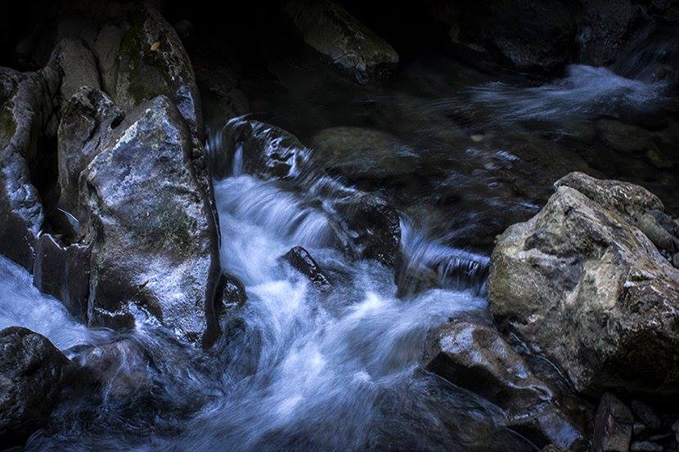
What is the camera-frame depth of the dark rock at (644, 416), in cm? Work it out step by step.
Opposite edges: (630, 402), (661, 426)
Physical span parallel to the image plane ≈ 26.6 cm
Span in the image = sqrt((661 - 630)^2 + (426 - 402)^2) = 39 px
Focal length ≈ 590 px
Distance = focal length * physical span / span in the image = 590 * 26.6 / 39 = 402.4 cm
